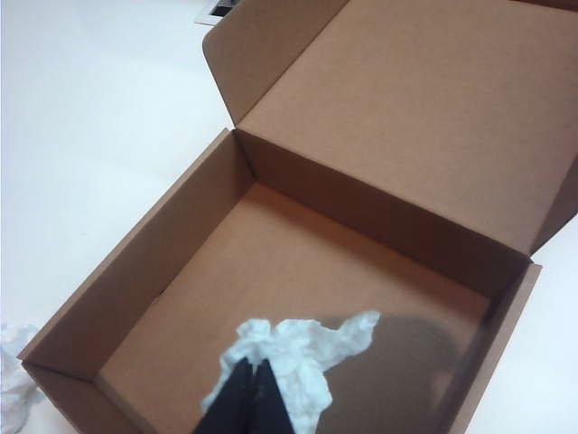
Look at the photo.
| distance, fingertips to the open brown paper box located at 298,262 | 18.8 cm |
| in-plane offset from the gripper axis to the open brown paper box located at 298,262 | right by 0.8 cm / down by 9.4 cm |
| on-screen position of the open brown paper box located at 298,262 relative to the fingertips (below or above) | above |
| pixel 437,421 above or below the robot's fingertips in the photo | below |
